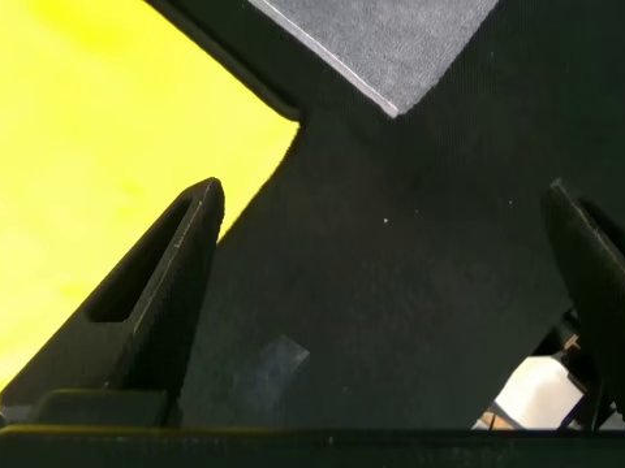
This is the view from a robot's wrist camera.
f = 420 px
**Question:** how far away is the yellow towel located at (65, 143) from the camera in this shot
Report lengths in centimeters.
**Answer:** 27.0 cm

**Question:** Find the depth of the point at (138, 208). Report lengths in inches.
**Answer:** 10.8 in

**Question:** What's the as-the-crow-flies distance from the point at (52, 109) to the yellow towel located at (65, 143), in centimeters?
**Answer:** 2.1 cm

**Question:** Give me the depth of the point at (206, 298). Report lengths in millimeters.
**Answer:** 284 mm

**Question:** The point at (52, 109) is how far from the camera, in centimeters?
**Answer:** 26.5 cm

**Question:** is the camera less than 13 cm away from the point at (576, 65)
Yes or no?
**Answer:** no

